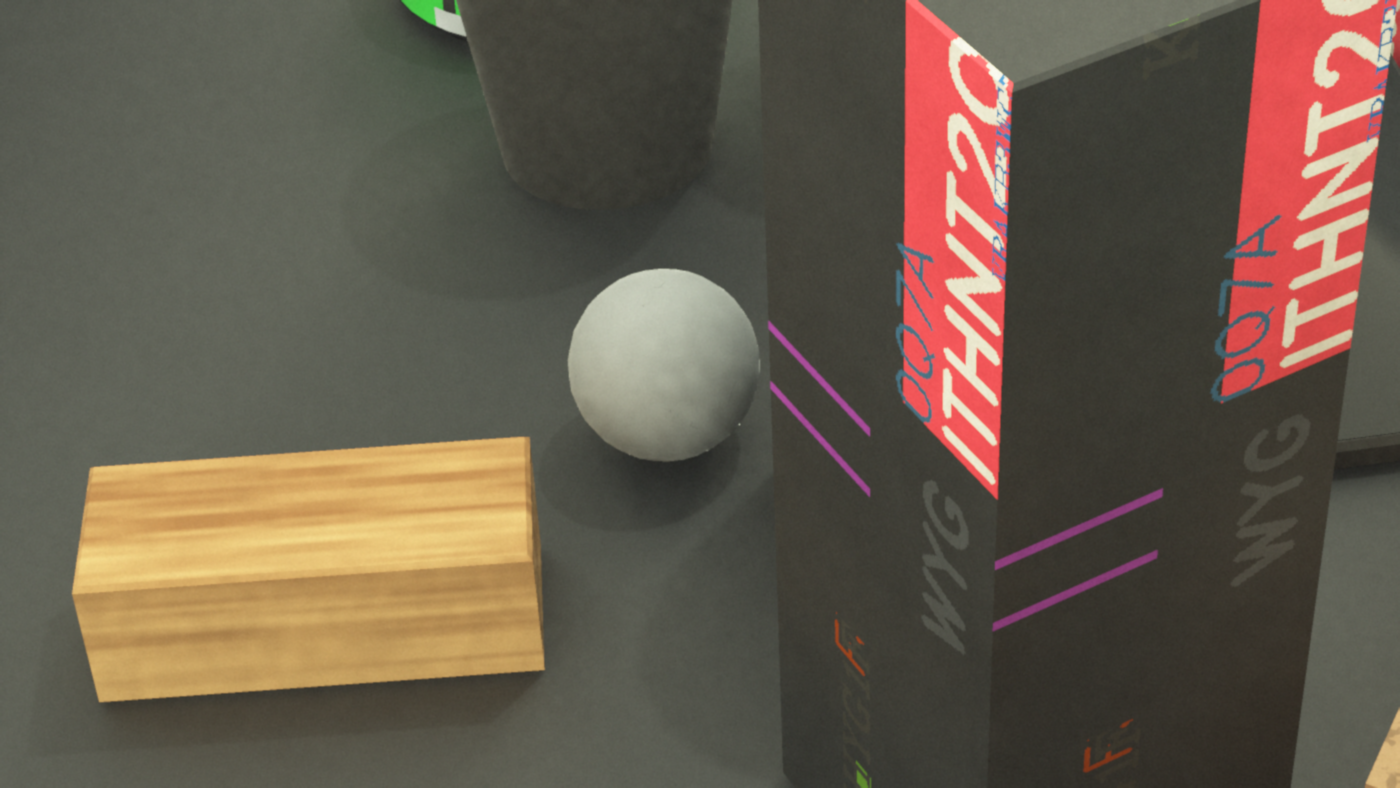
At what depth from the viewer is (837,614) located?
535 millimetres

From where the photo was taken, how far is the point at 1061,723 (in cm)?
50.2

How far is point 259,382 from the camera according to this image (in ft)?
2.27

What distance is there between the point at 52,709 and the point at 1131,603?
24.2cm

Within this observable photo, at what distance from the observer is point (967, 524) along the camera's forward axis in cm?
47.1

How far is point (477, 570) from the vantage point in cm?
59.5

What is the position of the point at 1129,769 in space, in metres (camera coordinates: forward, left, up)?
(0.521, -0.076, -0.066)

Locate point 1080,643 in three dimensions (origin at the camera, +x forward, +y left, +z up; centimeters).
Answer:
(49.1, -6.3, -4.2)

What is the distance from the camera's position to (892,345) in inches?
18.59

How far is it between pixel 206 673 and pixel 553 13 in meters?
0.18

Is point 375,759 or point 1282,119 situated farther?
point 375,759

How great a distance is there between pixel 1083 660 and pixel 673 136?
265mm

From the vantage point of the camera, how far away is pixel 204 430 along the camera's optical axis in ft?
2.23

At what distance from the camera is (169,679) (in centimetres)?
61.0

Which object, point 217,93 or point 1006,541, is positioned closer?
point 1006,541

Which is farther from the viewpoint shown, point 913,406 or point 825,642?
point 825,642

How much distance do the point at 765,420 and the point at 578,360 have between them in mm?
52
